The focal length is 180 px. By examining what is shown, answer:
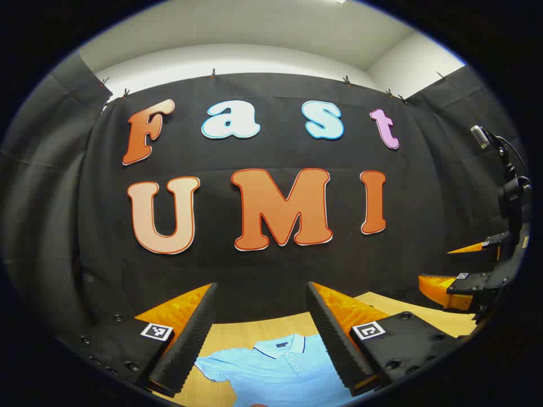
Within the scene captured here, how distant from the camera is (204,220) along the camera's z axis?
1.906ft

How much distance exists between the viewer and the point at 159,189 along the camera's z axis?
1.866 ft

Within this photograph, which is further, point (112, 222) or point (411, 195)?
point (411, 195)

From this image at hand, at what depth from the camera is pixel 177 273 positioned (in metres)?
0.548

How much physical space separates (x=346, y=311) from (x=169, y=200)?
638mm

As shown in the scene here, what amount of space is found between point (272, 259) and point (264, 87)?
31.94 inches

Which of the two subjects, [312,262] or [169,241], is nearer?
[169,241]

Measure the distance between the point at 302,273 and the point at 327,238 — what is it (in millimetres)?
177

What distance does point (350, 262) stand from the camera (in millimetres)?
669

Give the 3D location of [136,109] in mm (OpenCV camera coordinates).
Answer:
(-649, -532, 581)

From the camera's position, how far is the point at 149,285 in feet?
1.701

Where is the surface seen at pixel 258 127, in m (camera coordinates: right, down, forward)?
(-0.045, -0.330, 0.634)

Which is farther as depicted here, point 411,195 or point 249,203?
point 411,195

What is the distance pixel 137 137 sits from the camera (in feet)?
1.878

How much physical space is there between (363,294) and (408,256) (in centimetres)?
33.6

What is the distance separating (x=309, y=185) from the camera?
637 mm

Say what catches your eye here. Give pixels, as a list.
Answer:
- light blue polo shirt (275,371)

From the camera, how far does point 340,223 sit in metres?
0.659
